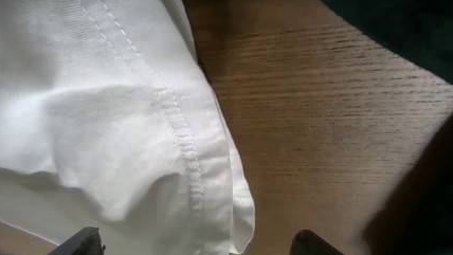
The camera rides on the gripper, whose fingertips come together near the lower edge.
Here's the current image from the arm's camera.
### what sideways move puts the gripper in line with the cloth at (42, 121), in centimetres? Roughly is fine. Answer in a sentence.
Taken left-right from the claw, the cloth at (42, 121) is located 6 cm to the left.

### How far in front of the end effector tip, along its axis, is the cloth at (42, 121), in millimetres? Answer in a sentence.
Measured along the approach axis, the fingertips are short of the cloth at (42, 121) by 50 mm.

